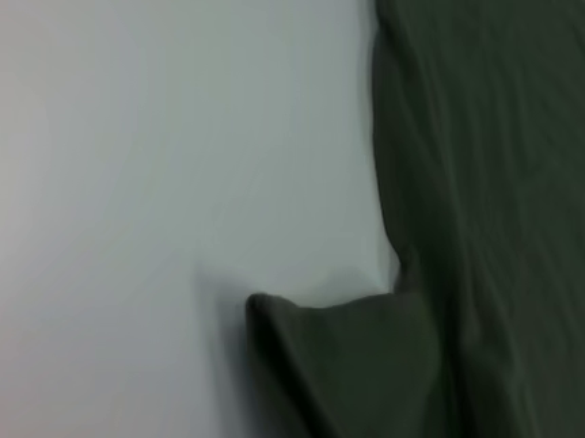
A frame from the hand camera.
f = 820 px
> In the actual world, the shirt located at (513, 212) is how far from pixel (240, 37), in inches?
approximately 6.5 inches
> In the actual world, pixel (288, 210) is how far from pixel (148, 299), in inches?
approximately 2.8 inches
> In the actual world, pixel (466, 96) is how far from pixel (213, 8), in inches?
approximately 6.4 inches
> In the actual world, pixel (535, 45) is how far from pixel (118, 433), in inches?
approximately 16.2 inches
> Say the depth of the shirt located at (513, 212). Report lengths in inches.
approximately 14.9 inches
